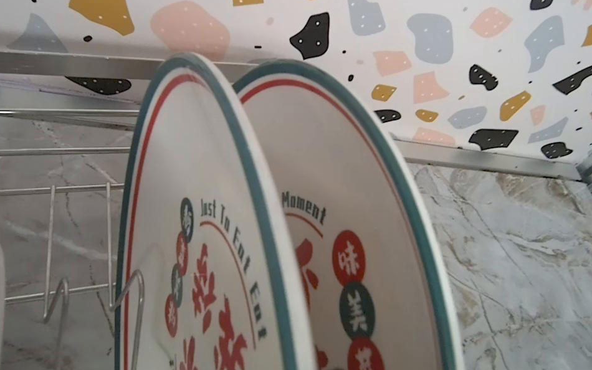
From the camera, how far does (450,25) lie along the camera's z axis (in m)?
0.328

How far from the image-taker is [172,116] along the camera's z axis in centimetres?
16.9

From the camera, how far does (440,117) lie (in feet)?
1.384

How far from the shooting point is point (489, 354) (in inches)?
12.92

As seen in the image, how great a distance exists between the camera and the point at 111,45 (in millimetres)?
317

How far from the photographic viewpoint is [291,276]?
7.6 centimetres

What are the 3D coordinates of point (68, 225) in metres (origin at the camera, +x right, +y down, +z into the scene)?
(-0.147, 0.023, 0.280)

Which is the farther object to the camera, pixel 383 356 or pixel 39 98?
pixel 39 98

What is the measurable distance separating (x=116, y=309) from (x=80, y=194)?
0.320 feet

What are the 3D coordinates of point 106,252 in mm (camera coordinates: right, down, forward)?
(-122, 40, 279)

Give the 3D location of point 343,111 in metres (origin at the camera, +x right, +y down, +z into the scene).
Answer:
(0.014, -0.021, 0.125)

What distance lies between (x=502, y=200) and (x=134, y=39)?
366mm

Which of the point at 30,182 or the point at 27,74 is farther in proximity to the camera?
the point at 27,74

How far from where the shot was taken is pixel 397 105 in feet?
1.317

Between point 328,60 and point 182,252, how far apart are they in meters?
0.221

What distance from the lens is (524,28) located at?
1.101 feet

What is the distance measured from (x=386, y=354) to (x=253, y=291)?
0.141 feet

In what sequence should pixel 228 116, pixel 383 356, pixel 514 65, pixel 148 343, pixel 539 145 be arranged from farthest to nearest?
pixel 539 145 > pixel 514 65 > pixel 148 343 > pixel 383 356 > pixel 228 116

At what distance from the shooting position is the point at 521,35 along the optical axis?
1.122 feet

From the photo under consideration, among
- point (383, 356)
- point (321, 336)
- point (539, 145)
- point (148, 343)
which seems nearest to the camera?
point (383, 356)

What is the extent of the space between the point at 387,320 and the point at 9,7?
31.1cm

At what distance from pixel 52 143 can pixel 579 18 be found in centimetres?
42.5
